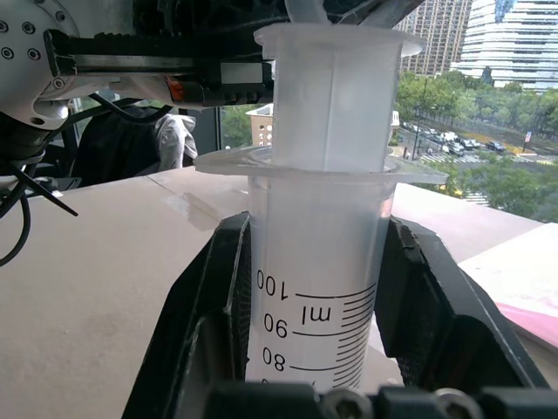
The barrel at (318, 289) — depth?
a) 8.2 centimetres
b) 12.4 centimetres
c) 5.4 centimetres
a
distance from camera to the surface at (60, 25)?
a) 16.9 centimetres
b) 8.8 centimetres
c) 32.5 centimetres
a
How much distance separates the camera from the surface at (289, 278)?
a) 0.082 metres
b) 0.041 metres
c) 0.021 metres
a
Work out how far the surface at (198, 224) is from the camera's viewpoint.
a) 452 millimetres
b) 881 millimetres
a
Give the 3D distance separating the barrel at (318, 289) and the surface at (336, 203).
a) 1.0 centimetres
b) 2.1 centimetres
b
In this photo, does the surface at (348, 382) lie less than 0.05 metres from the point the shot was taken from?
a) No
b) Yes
a
